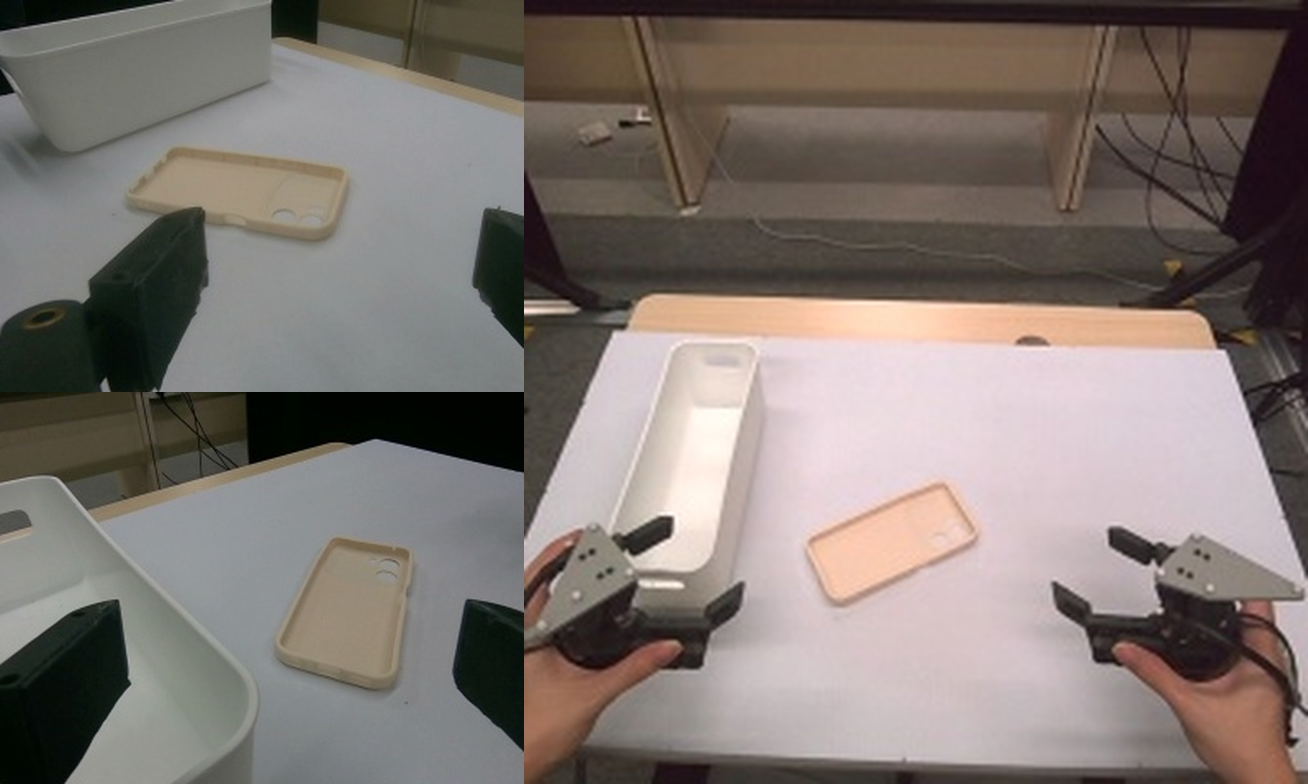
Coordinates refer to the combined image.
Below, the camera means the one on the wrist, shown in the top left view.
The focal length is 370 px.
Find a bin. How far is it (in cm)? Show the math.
Location: (144, 72)
Opposite edges: (19, 95), (270, 50)
Span in pixels = sqrt((270 - 19)**2 + (95 - 50)**2) = 255 px
Real span ~ 25.6 cm
Distance = focal length * real span / span in pixels = 370 * 25.6 / 255 = 37.1 cm
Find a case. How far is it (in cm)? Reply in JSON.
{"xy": [237, 187], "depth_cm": 30.3}
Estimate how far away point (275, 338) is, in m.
0.200
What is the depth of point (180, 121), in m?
0.395
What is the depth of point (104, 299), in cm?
6.3
